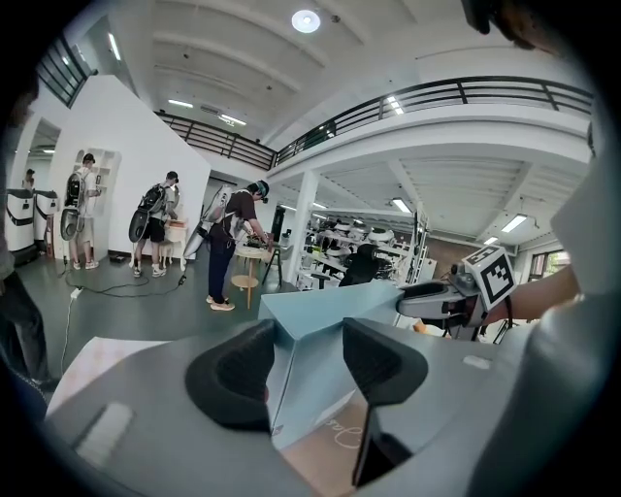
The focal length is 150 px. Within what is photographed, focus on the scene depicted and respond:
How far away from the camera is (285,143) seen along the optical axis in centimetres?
629.5

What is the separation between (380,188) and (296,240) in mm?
2559

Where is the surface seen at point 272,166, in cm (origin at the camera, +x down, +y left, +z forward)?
(-291.6, 137.1, 475.1)

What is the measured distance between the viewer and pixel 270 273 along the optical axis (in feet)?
10.784

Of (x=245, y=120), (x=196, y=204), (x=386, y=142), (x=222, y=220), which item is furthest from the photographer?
(x=245, y=120)

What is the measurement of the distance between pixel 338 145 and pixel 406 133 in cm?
111.2

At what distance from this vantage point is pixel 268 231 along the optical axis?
20.092ft

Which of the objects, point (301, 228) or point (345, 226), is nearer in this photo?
point (345, 226)

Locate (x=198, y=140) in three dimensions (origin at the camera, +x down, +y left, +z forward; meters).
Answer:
(-3.115, 3.232, 3.034)

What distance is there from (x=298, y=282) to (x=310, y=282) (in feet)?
1.315

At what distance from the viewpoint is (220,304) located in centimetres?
156.2

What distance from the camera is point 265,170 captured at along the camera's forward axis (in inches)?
180.74

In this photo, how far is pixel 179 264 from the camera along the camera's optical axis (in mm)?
2292

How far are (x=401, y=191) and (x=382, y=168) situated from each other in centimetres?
112.2

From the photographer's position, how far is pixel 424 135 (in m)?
1.156

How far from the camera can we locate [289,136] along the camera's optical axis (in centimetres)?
579.8

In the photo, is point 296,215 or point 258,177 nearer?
point 296,215

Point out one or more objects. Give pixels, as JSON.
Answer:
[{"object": "box", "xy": [320, 329]}]
